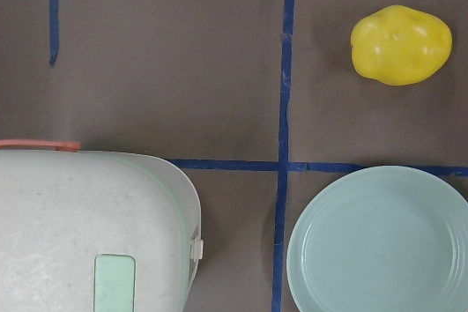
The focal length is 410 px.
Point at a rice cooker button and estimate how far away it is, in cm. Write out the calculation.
Pixel: (115, 288)
Opposite edges: (93, 288), (134, 288)
Apparent size = 134 − 93 = 41 px
True size ≈ 2.7 cm
Distance from the camera = focal length × true size ÷ apparent size = 410 × 2.7 ÷ 41 = 27.0 cm
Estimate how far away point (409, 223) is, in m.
0.427
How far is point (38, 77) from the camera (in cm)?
43.6
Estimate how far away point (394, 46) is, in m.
0.367
